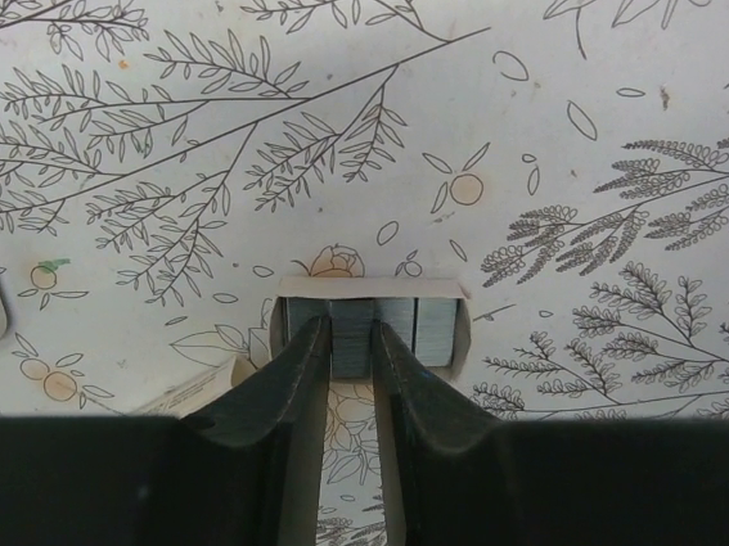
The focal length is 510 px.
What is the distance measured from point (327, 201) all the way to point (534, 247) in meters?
0.062

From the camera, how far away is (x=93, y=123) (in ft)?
0.444

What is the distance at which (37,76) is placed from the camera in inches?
5.13

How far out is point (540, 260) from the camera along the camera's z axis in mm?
152

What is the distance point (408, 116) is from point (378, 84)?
0.011 metres

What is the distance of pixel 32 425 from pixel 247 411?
4.8 centimetres

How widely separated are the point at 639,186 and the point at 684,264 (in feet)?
0.099

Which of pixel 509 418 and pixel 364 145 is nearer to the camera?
pixel 364 145

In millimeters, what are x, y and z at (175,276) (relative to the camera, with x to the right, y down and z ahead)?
(-58, 1, 154)

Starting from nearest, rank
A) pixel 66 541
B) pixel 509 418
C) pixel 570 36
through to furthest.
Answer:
pixel 66 541 → pixel 570 36 → pixel 509 418

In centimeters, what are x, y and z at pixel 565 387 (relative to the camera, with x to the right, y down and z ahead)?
(6.8, 3.9, 17.1)

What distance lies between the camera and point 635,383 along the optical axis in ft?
0.557

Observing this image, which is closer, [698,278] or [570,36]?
[570,36]

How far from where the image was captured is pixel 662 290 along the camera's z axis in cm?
15.6

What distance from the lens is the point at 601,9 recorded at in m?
0.124

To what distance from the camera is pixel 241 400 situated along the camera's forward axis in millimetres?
86

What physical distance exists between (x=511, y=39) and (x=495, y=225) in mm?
50

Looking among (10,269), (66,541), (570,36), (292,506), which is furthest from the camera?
(10,269)

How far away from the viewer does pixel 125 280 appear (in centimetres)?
15.5

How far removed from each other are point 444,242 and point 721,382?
109mm

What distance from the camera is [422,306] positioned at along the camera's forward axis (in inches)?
5.98

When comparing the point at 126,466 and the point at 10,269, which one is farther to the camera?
the point at 10,269

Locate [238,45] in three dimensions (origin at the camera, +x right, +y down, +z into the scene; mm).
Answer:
(-32, -58, 127)
